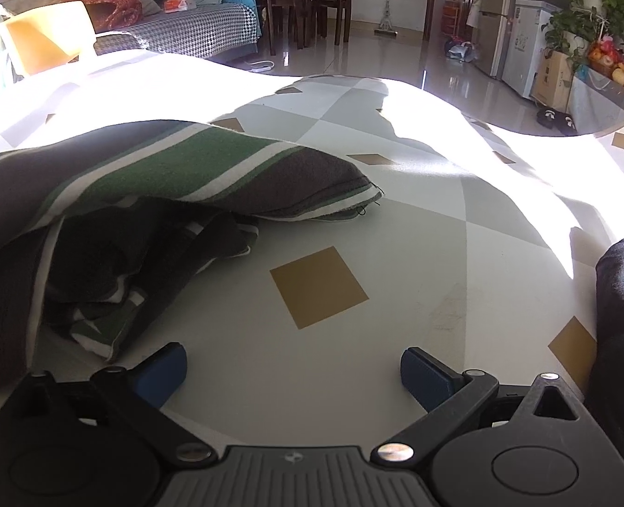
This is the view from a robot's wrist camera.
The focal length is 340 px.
I'd like to know the distance between point (91, 330) and point (230, 252). In centimeters, please.
=> 8 cm.
In terms of depth, which comes first from the camera: point (207, 44) or point (490, 153)?
=> Point (490, 153).
In this picture, how far from the camera is point (148, 347) (centimeters)?
=> 15 cm.
the camera and point (97, 59) more than 96 cm apart? Reply YES or NO.
=> NO.
